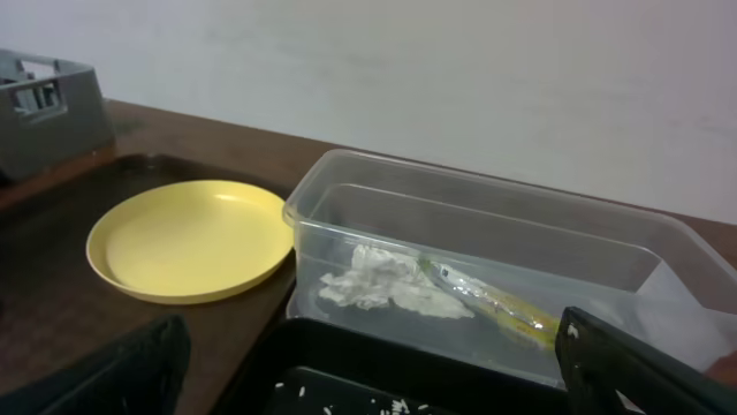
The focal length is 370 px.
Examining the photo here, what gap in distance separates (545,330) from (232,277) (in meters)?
0.253

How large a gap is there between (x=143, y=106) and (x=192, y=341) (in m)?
0.573

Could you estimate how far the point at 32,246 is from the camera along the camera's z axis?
1.099 ft

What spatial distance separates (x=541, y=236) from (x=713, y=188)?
37.9 centimetres

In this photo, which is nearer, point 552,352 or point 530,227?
point 552,352

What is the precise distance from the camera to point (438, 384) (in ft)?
0.815

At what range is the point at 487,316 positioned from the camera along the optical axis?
0.260 metres

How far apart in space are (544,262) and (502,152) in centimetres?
25.6

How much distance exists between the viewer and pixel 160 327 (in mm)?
84

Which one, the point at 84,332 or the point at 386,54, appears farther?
the point at 386,54

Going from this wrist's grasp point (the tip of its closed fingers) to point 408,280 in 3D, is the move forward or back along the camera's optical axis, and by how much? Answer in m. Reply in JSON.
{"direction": "forward", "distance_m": 0.165}

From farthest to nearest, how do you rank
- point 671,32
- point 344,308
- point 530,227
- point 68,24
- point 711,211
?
point 68,24
point 711,211
point 671,32
point 530,227
point 344,308

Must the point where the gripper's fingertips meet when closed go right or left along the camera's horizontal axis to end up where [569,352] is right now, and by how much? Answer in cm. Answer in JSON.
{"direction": "right", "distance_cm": 5.0}

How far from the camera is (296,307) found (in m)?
0.304

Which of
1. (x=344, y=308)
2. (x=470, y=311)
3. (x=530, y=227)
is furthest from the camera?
(x=530, y=227)

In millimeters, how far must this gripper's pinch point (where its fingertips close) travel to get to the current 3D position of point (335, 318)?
204

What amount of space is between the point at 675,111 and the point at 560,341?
1.850 ft

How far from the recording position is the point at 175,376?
0.090 meters

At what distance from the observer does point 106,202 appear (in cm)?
40.5

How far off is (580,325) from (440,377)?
0.601ft

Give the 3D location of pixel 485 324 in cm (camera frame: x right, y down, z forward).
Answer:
(8.5, 8.4, 26.5)

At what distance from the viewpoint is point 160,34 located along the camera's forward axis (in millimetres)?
614

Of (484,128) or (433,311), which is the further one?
(484,128)

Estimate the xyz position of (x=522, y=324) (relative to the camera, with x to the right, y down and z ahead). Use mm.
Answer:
(108, 82, 256)

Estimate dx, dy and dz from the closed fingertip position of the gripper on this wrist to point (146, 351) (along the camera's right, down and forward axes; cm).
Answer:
(-4.6, -0.4, -1.6)

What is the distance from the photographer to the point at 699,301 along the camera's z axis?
0.896ft

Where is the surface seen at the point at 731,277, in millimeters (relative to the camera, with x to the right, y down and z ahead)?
(252, 49, 255)
